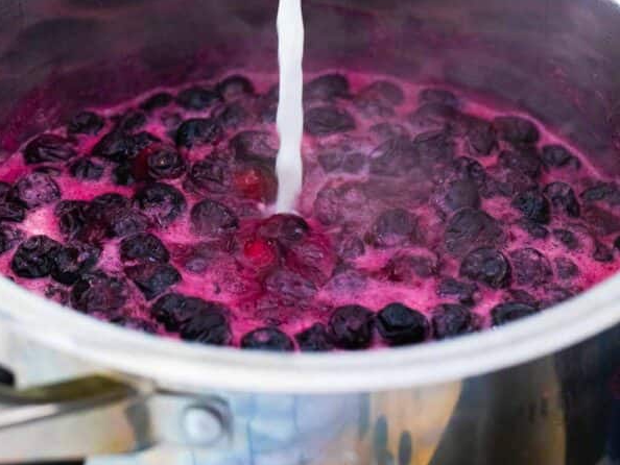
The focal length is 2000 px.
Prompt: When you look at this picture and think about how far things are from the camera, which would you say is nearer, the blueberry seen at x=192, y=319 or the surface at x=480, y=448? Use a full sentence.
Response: The blueberry seen at x=192, y=319 and the surface at x=480, y=448 differ in depth, and the closer of them is the surface at x=480, y=448.

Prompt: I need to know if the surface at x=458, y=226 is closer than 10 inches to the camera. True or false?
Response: False.

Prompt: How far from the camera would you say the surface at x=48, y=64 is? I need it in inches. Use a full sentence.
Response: Seen from the camera, the surface at x=48, y=64 lies at a depth of 21.3 inches.

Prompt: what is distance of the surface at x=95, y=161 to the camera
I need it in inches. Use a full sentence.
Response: The depth of the surface at x=95, y=161 is 21.4 inches.

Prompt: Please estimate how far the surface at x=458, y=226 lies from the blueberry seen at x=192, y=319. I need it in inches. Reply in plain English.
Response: Straight-line distance, the surface at x=458, y=226 to the blueberry seen at x=192, y=319: 3.2 inches.

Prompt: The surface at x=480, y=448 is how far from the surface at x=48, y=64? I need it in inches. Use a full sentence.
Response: The vector from the surface at x=48, y=64 to the surface at x=480, y=448 has a length of 7.9 inches.

